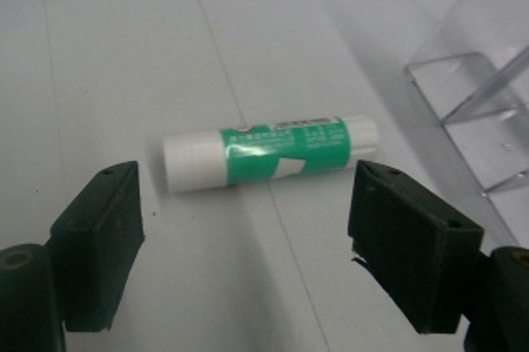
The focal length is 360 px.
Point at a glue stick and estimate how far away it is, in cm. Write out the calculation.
Location: (228, 156)
Edges: (165, 165), (376, 136)
Apparent size = sqrt((376 - 165)^2 + (165 - 136)^2) = 213 px
Actual size ≈ 9.4 cm
Depth = focal length * actual size / apparent size = 360 * 9.4 / 213 = 15.9 cm
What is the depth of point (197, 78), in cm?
19.9
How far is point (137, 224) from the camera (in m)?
0.097
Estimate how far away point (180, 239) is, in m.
0.159
